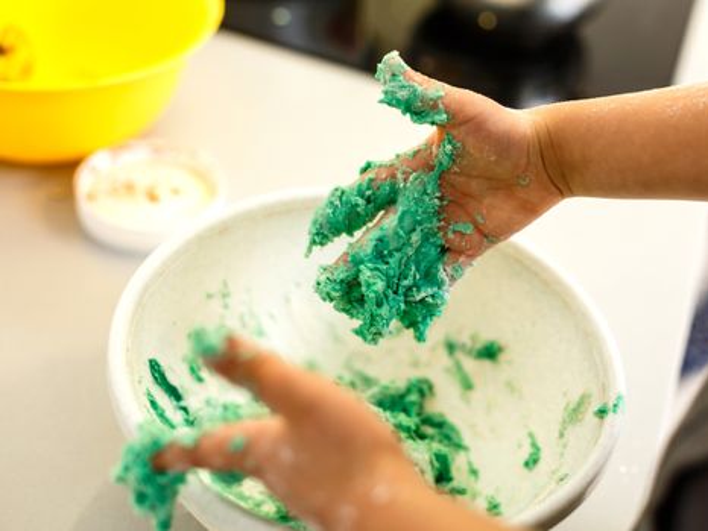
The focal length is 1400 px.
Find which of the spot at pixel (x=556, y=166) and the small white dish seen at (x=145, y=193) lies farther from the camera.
small white dish seen at (x=145, y=193)
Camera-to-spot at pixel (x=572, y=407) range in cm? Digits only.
70.0
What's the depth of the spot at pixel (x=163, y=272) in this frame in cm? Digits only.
69.8
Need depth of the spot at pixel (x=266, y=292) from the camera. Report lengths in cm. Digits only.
77.7
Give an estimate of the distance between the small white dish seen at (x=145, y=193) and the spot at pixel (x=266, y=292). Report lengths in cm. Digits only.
11.9
